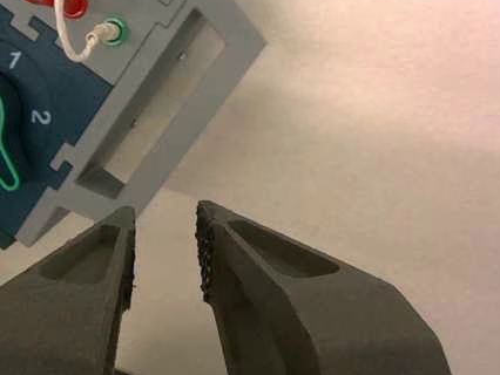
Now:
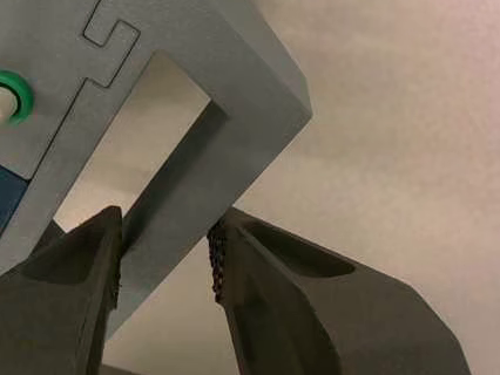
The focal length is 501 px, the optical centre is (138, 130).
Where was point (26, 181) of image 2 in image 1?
[111, 86]
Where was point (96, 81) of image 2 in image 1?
[162, 23]
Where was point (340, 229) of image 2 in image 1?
[300, 214]
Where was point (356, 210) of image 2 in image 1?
[310, 198]
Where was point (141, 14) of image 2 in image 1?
out of view
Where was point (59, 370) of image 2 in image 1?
on the gripper
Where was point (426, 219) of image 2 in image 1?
[359, 206]
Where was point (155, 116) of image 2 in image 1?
hidden
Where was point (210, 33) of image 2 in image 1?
out of view
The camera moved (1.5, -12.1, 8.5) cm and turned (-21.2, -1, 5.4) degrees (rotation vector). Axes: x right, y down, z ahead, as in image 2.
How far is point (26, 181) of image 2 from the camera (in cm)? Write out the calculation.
Same point in image 1: (111, 86)
Lens distortion: small
With the camera's turn undone = (111, 86) rotated by (21.2, 1, -5.4) degrees = (103, -113)
Disparity in y = -113 - 181 = -294 px
Pixels from centre = -113 - 130 = -243 px
Depth = (focal length * move down - pixels from centre * move ahead) / disparity = (501 * (-12.1) - (-243) * 8.5) / (-294) = (-6062.1 - (-2065.5)) / (-294) = -3996.6 / (-294) = 13.6 cm
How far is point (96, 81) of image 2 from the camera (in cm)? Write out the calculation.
Same point in image 1: (162, 23)
Lens distortion: small
With the camera's turn undone = (162, 23) rotated by (21.2, 1, -5.4) degrees = (154, -201)
Disparity in y = -201 - 81 = -282 px
Pixels from centre = -201 - 130 = -331 px
Depth = (focal length * move down - pixels from centre * move ahead) / disparity = (501 * (-12.1) - (-331) * 8.5) / (-282) = (-6062.1 - (-2813.5)) / (-282) = -3248.6 / (-282) = 11.5 cm
